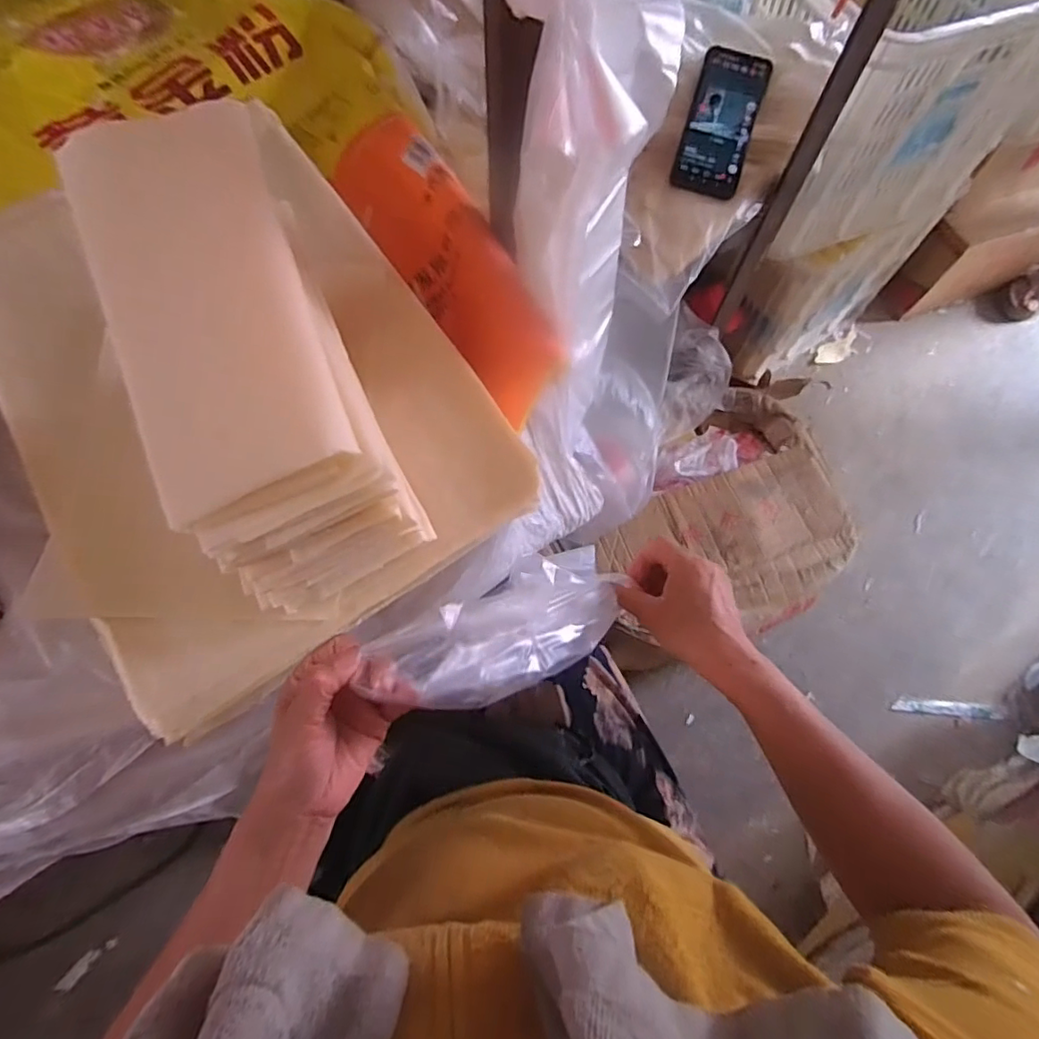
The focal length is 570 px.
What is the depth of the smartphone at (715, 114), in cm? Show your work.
Opposite edges: (742, 52), (698, 195)
Actual size parallel to the image plane ≈ 16.9 cm
Size in the image = sqrt((742 - 698)^2 + (195 - 52)^2) = 150 px
Distance from the camera = focal length * actual size / size in the image = 570 * 16.9 / 150 = 64.2 cm
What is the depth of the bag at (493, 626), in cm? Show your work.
Opposite edges: (379, 701), (614, 575)
Actual size parallel to the image plane ≈ 18.8 cm
Size in the image = sqrt((614 - 379)^2 + (701 - 575)^2) = 267 px
Distance from the camera = focal length * actual size / size in the image = 570 * 18.8 / 267 = 40.1 cm
